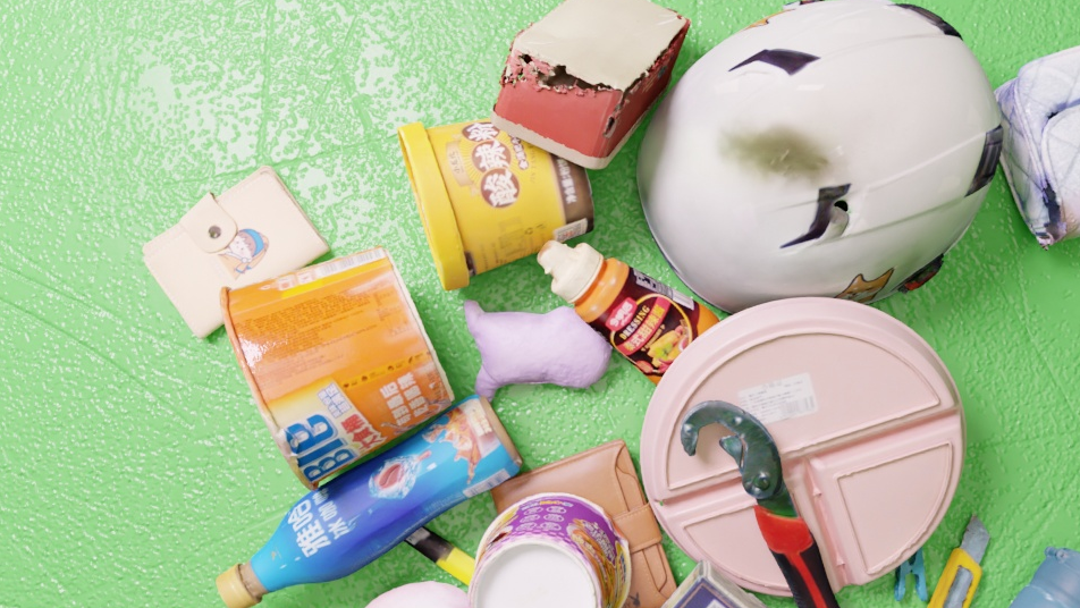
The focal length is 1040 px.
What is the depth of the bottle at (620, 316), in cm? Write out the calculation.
Edge pixels: (550, 241), (681, 351)
True size ≈ 12.0 cm
Apparent size = √((681 − 550)² + (351 − 241)²) = 171 px
Depth = focal length × true size / apparent size = 1040 × 12.0 / 171 = 73.0 cm
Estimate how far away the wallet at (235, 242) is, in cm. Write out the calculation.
Edge pixels: (165, 293), (297, 201)
True size ≈ 11.9 cm
Apparent size = √((297 − 165)² + (293 − 201)²) = 161 px
Depth = focal length × true size / apparent size = 1040 × 11.9 / 161 = 76.9 cm
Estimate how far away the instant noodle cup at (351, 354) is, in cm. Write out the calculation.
Edge pixels: (295, 270), (376, 452)
True size ≈ 13.5 cm
Apparent size = √((376 − 295)² + (452 − 270)²) = 199 px
Depth = focal length × true size / apparent size = 1040 × 13.5 / 199 = 70.6 cm
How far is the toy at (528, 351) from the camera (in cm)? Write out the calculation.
Edge pixels: (477, 348), (612, 348)
True size ≈ 9.8 cm
Apparent size = 612 − 477 = 135 px
Depth = focal length × true size / apparent size = 1040 × 9.8 / 135 = 75.5 cm
